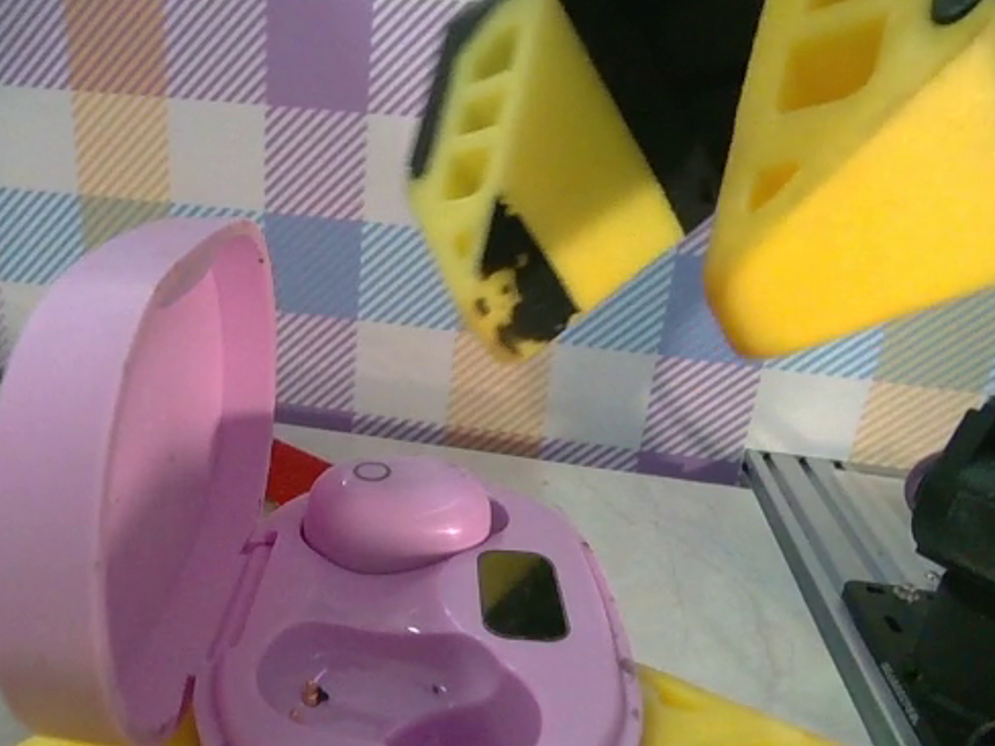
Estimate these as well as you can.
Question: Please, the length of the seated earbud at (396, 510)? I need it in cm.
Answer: ~2.0 cm

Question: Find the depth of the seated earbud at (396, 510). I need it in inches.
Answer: ~3.3 in

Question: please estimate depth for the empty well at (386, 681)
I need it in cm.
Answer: ~7.2 cm

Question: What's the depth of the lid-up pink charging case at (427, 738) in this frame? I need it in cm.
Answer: ~6.8 cm

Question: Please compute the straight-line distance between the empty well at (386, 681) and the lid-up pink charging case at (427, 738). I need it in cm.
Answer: ~0.7 cm

